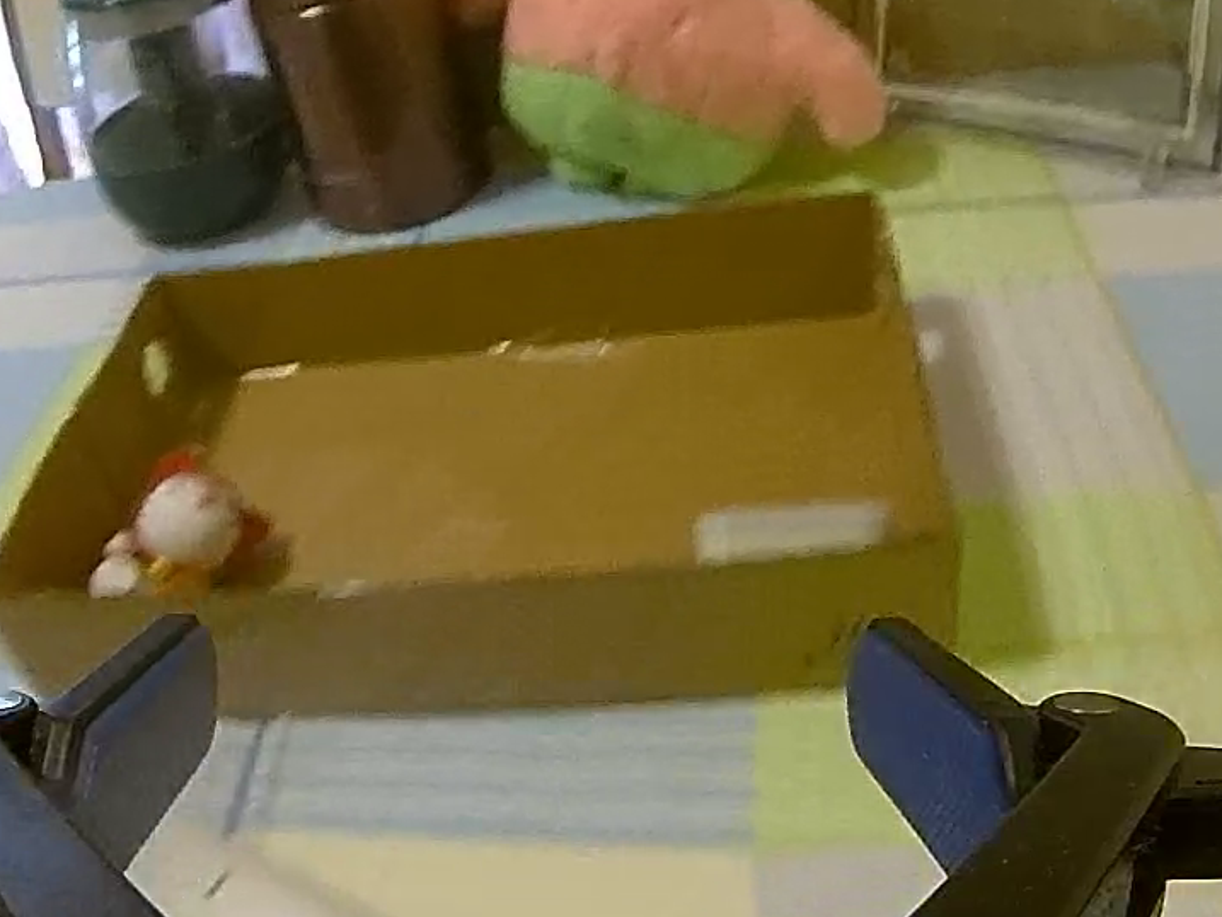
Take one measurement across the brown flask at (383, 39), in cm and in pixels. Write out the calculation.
Real size ~ 9.7 cm
Edge pixels: (278, 72), (449, 19)
Apparent size = sqrt((449 - 278)**2 + (72 - 19)**2) = 179 px
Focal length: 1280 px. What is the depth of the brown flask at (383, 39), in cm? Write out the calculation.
Depth = focal length * real size / apparent size = 1280 * 9.7 / 179 = 69.4 cm
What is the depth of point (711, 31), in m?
0.608
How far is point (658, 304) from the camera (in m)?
0.568
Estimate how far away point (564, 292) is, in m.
0.569
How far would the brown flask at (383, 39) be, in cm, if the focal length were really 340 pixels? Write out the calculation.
Depth = focal length * real size / apparent size = 340 * 9.7 / 179 = 18.4 cm
